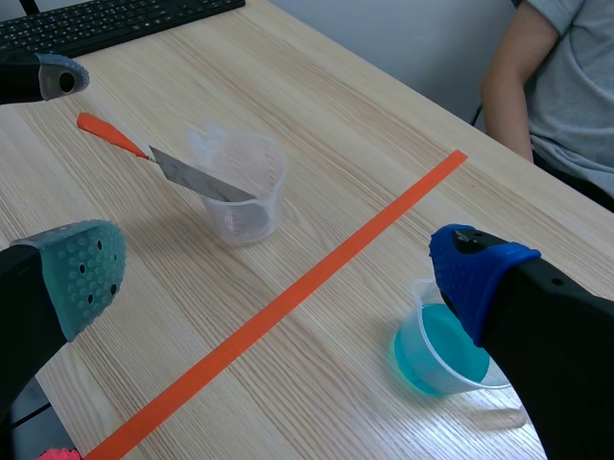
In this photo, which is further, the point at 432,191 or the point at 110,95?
the point at 110,95

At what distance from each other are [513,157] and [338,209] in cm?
27.6

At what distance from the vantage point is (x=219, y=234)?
0.40m

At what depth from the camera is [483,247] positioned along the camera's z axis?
0.09 m

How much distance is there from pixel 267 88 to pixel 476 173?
1.058ft

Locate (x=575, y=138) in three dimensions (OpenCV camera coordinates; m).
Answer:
(0.481, -0.164, 0.680)

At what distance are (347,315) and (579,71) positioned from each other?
2.122 feet

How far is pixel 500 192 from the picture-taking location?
484 millimetres

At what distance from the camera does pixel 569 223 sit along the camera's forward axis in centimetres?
46.4

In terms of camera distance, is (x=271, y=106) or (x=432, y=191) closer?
(x=432, y=191)

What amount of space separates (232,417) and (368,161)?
336 mm

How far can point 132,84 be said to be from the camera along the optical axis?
0.54 meters

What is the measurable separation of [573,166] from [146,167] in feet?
2.33

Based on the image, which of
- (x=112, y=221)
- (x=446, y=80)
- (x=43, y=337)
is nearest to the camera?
(x=43, y=337)

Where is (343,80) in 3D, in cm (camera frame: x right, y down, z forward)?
(4.9, -23.1, 58.9)

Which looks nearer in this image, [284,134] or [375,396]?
[375,396]

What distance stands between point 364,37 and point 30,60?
2.684ft

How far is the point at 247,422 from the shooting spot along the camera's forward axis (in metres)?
0.31

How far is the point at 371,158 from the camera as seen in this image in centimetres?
49.6

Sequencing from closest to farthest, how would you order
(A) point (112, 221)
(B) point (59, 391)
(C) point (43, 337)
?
(C) point (43, 337) → (B) point (59, 391) → (A) point (112, 221)

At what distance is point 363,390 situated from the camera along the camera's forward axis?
1.085 feet

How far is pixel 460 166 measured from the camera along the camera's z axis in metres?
0.50

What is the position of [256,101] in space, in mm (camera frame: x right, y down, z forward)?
(-81, -183, 541)
